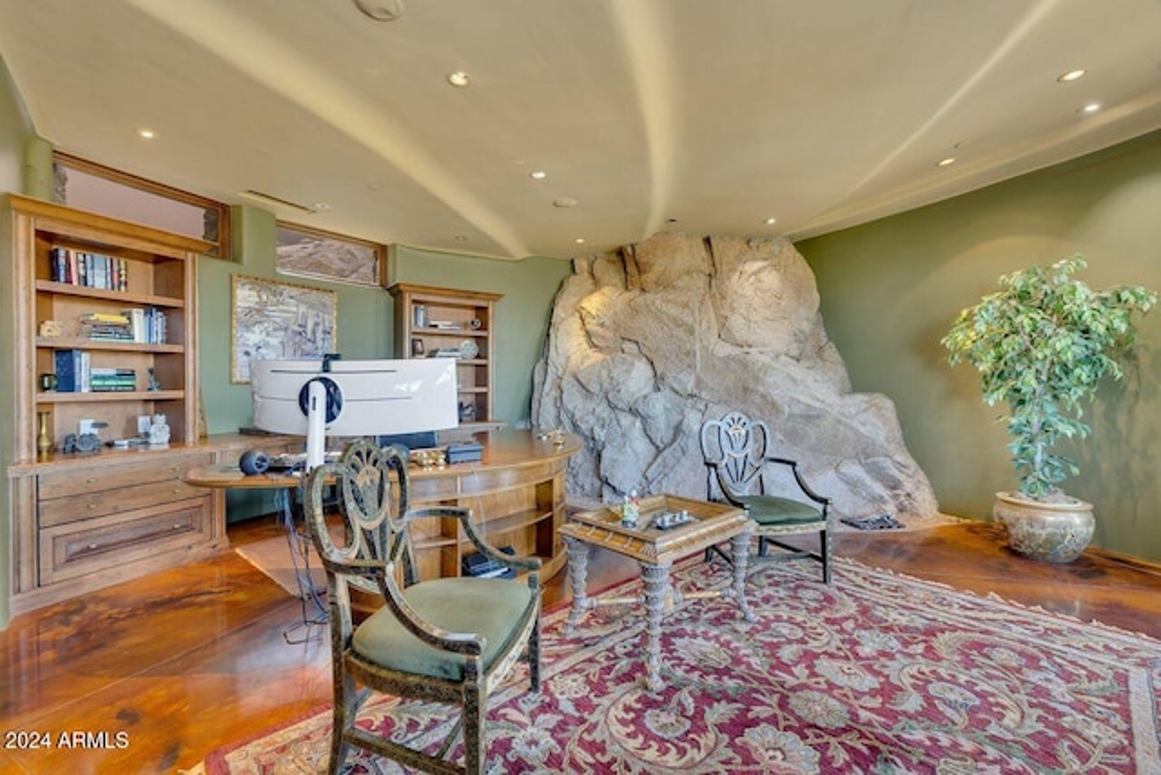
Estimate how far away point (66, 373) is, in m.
3.023
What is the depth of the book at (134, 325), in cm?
333.2
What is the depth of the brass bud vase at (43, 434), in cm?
292.4
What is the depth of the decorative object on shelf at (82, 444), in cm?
301.4
